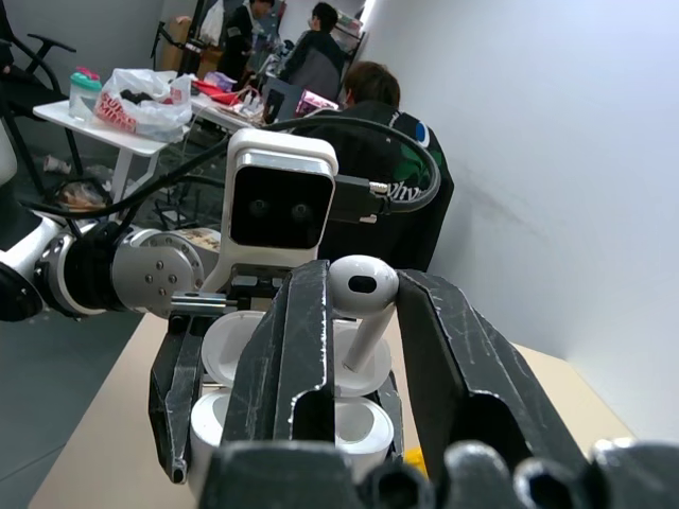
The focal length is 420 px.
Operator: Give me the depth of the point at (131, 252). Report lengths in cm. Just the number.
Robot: 27.1
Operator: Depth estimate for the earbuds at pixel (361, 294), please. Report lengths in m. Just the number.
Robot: 0.097
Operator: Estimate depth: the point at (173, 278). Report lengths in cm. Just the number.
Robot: 26.9
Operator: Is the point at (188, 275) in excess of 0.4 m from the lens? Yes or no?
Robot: no
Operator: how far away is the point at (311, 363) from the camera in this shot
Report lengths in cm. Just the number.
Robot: 6.2
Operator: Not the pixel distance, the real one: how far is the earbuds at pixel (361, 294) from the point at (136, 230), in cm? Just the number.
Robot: 24.6
